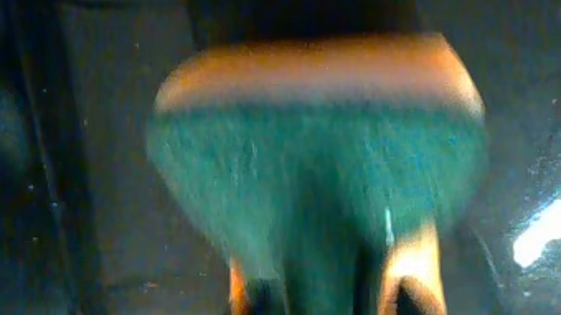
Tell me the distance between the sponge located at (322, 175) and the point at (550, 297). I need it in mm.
about 116 mm
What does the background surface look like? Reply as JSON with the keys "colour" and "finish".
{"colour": "black", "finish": "shiny"}
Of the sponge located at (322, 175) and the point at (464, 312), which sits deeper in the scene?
the point at (464, 312)
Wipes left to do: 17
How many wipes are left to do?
17 wipes
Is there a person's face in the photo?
No, there is no face in the photo.
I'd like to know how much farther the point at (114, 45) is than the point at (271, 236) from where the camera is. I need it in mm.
about 36 mm
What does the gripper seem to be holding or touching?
It seems to be holding a blurry green and orange object that looks like a sponge.
